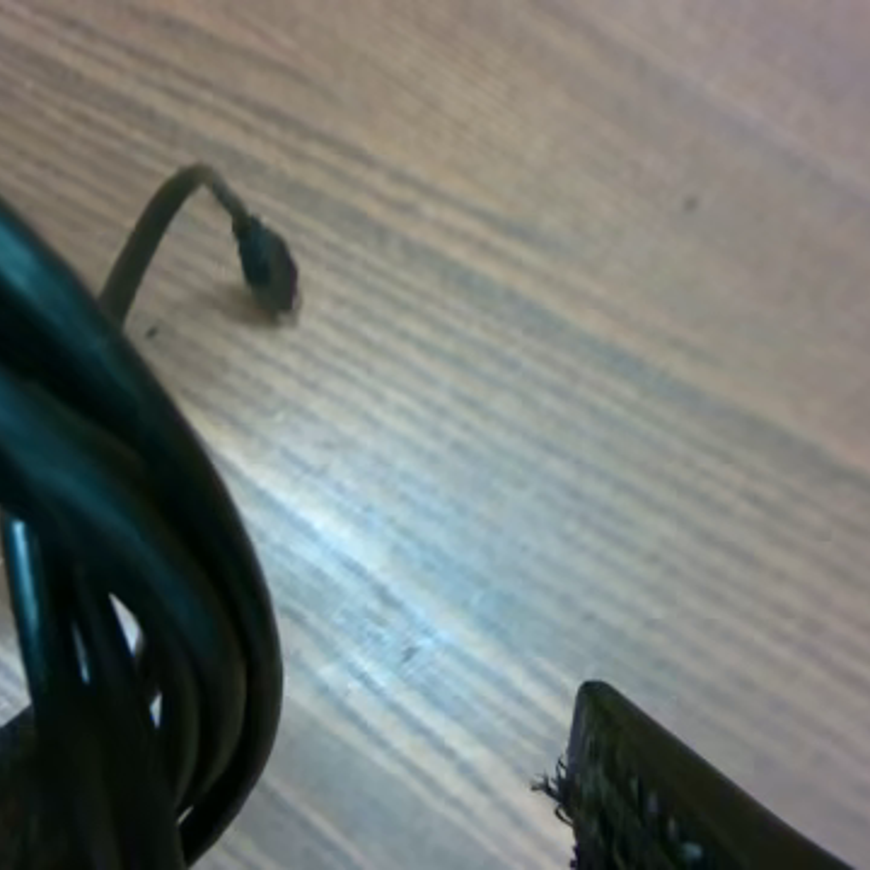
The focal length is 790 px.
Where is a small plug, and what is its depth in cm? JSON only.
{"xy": [262, 245], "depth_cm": 25.0}
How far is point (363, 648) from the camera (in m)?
0.223
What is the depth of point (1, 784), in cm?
6.5
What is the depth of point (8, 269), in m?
0.063
